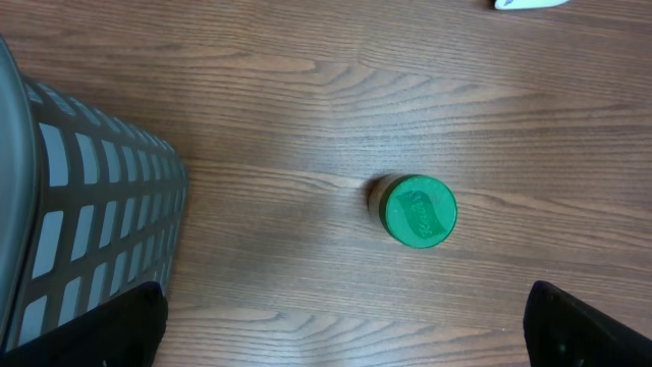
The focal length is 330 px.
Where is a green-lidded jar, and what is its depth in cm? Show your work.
Location: (413, 204)
Opposite edges: (402, 242), (424, 175)
Size in the image = √((424 − 402)² + (242 − 175)²) = 71 px
Physical size ≈ 6.2 cm
Distance from the camera = focal length × physical size / size in the image = 330 × 6.2 / 71 = 28.8 cm
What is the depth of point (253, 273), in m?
0.37
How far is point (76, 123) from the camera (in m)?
0.15
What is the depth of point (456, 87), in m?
0.38
